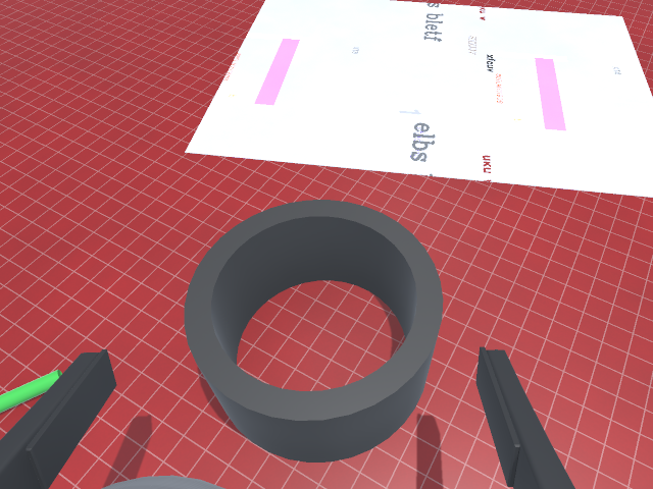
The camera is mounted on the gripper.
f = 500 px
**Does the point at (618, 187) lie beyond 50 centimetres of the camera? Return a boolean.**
false

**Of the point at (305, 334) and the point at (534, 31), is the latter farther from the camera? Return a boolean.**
true

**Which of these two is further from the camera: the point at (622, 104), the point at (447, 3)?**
the point at (447, 3)

